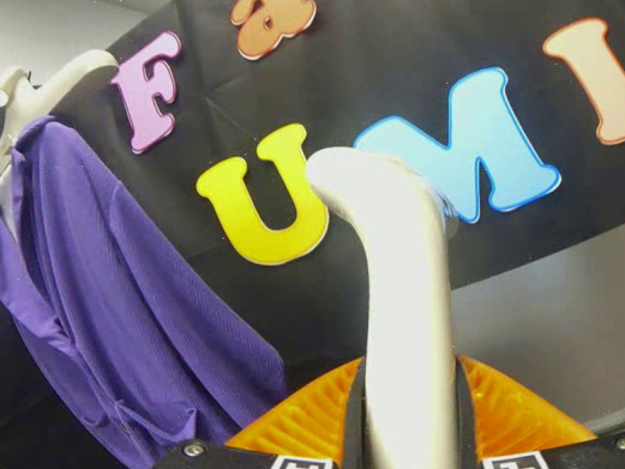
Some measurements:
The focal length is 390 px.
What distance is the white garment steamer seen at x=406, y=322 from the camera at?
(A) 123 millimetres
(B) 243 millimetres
(A) 123 millimetres

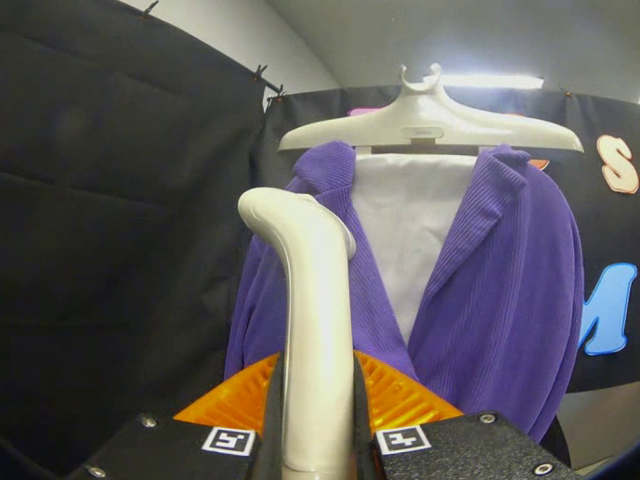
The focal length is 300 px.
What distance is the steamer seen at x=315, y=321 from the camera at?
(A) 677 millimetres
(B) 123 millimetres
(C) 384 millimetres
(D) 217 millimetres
(B) 123 millimetres

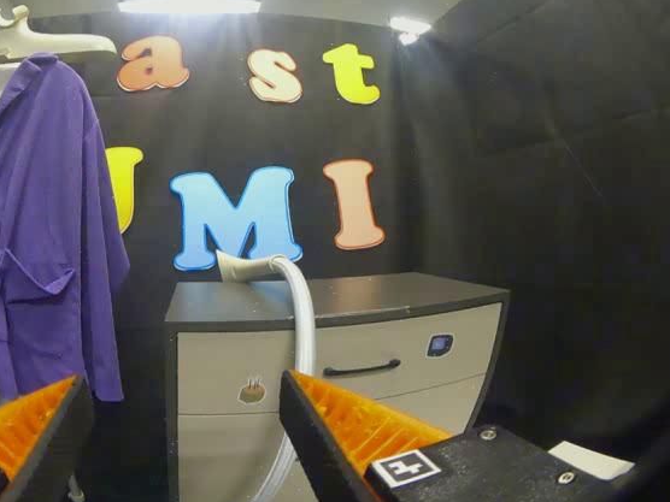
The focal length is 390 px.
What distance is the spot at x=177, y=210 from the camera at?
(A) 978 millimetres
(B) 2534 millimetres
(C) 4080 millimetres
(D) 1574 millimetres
(A) 978 millimetres

